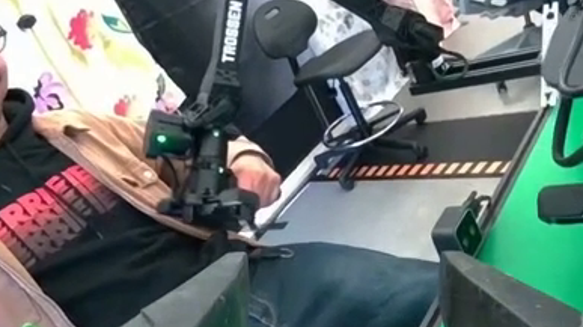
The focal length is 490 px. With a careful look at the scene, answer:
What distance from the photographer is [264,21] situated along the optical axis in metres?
2.454

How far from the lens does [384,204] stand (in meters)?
2.230

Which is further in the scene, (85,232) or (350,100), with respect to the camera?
(350,100)

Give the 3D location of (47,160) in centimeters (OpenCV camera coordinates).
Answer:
(-41.3, -0.4, 82.4)

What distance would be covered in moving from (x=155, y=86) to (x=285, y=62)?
0.831 meters

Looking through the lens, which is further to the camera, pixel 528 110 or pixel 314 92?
pixel 314 92

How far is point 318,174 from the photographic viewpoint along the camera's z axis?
283.2 centimetres

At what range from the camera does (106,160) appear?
2.809ft

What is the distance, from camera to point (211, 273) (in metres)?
0.093

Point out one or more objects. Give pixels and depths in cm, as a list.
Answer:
- seated person [12,229]: 72.9 cm

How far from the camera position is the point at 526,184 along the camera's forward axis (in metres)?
0.570

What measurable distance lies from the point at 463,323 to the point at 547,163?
567mm

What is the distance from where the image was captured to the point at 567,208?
1.225ft

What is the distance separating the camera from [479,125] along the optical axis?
2414 millimetres

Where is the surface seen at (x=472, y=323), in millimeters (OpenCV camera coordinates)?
(33, 29, 87)

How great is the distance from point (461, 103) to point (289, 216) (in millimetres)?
1145

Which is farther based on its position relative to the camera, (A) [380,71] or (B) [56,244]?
(A) [380,71]

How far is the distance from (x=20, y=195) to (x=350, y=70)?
5.715 ft
